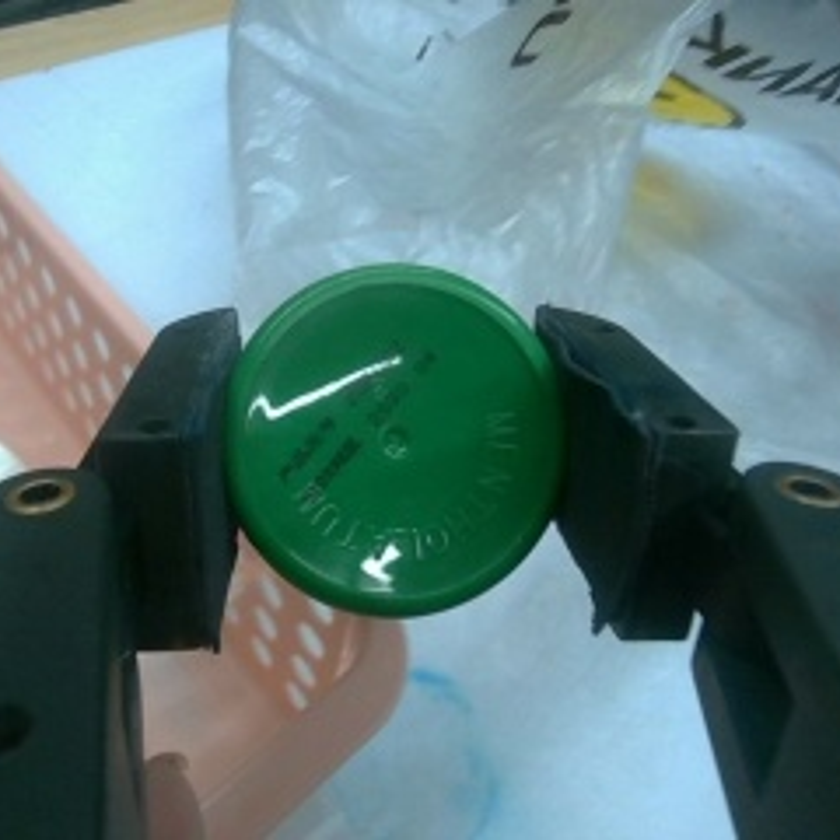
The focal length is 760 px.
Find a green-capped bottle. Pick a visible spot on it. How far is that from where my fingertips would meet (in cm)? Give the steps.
Where the fingertips would meet: pixel (380, 388), depth ≈ 10.8 cm
Green-capped bottle: pixel (393, 435), depth ≈ 8.2 cm
Forward = object depth − fingertip depth = 8.2 − 10.8 = -2.6 cm
Right of the fingertips ≈ 0.0 cm
Down from the fingertips ≈ 0.6 cm
Distance = √(forward² + right² + down²) = √((-2.6)² + 0.0² + 0.6²) = 2.7 cm
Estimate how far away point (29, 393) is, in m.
0.267
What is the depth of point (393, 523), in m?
0.082
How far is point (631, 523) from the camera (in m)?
0.070
